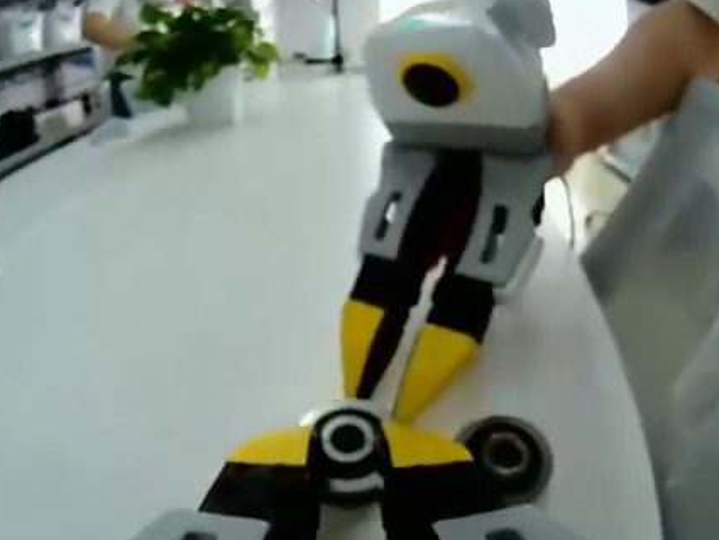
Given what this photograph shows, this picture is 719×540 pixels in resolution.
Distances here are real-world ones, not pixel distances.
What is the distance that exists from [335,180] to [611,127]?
0.280 metres

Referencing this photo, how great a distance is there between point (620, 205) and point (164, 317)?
0.347m

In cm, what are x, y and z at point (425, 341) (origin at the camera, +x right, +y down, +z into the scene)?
(2.5, 2.7, 13.5)

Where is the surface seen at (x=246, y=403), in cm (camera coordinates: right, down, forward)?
(-5.3, 6.3, 15.5)

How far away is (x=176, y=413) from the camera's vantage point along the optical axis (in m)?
0.147

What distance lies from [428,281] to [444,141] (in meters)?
0.105

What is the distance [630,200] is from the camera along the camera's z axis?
223 millimetres

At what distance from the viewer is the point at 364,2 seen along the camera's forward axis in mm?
4068

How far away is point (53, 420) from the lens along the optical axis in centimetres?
12.8

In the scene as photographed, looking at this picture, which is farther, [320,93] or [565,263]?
[320,93]

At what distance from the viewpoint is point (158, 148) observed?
1.872 feet

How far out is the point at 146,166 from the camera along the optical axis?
1.559 feet

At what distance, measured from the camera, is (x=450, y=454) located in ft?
0.280

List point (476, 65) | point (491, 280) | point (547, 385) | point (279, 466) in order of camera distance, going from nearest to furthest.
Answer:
point (279, 466), point (476, 65), point (491, 280), point (547, 385)

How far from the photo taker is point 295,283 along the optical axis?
233 millimetres

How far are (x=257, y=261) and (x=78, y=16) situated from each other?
8.200 ft

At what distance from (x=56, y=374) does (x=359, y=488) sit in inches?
7.37

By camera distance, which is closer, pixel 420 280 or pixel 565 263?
pixel 420 280

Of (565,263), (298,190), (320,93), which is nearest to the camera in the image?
(565,263)

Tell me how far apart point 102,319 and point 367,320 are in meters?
0.183

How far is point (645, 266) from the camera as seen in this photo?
0.686ft

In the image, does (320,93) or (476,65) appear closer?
(476,65)

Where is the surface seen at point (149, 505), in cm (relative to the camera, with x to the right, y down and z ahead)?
(-8.4, 9.8, 10.6)
